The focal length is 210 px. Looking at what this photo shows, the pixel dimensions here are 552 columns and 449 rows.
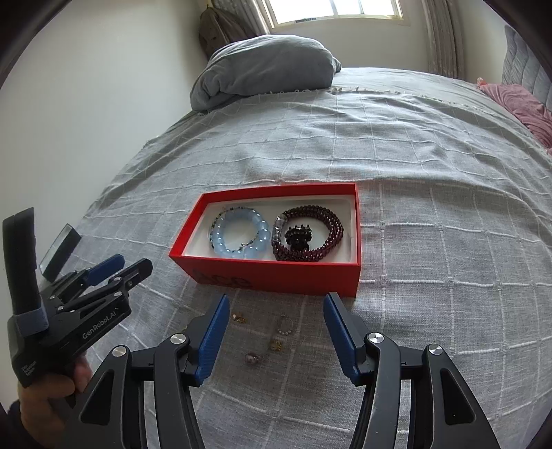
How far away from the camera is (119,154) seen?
103.1 centimetres

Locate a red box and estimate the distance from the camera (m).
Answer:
[276,276], 0.175 m

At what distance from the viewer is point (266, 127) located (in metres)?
0.456

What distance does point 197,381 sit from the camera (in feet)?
0.201

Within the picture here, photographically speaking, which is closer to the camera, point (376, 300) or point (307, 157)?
point (376, 300)

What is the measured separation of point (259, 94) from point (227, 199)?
2.062ft

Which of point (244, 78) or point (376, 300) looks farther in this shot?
point (244, 78)

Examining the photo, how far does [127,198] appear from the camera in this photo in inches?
18.13

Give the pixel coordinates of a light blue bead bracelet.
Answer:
(240,235)

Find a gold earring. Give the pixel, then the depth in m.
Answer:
(239, 318), 0.195 m

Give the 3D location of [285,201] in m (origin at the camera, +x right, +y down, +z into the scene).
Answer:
(0.008, -0.043, 0.216)

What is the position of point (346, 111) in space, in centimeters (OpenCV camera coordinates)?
(16.4, -31.6, 42.3)

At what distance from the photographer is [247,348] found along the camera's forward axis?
17.7 centimetres

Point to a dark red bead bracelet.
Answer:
[311, 238]

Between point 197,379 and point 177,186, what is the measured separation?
0.415 metres

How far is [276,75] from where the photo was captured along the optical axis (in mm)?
569

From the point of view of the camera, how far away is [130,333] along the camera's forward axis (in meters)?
0.213

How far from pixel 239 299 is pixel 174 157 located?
0.481 meters

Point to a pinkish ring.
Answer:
(252,358)

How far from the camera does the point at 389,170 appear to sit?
25.7 centimetres

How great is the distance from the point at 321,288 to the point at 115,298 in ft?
0.537

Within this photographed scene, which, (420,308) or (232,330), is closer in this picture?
(420,308)
